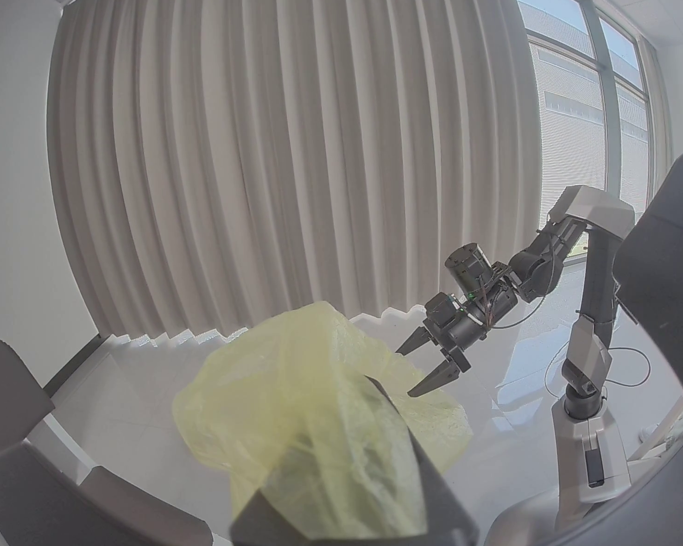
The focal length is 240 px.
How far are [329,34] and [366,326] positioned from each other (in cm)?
170.0

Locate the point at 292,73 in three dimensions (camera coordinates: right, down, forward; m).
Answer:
(-0.256, -1.012, 0.972)

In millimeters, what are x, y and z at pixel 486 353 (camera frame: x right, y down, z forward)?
(750, 429, 1102)

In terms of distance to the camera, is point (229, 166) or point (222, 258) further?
point (222, 258)

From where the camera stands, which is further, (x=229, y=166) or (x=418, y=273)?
(x=418, y=273)

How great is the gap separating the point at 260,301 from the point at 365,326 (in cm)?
67.5

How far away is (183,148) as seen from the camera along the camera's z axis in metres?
1.050

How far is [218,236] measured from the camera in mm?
1297

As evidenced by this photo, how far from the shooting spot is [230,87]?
0.993 metres

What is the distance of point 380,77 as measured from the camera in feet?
3.346

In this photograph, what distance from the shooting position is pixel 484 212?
132.6 centimetres

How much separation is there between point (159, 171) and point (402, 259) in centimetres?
152.0

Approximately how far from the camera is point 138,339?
1.505 meters

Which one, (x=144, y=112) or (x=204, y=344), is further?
(x=204, y=344)

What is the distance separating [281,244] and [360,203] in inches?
19.56

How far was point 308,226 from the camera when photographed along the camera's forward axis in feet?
4.265

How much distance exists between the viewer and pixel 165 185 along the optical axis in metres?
1.141

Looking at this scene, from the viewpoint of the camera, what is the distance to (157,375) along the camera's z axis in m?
1.178

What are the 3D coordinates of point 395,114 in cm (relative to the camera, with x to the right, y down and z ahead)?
(28.1, -82.5, 107.8)

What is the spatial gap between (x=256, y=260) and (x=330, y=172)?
0.663 metres

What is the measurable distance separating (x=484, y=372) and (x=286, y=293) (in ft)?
3.773
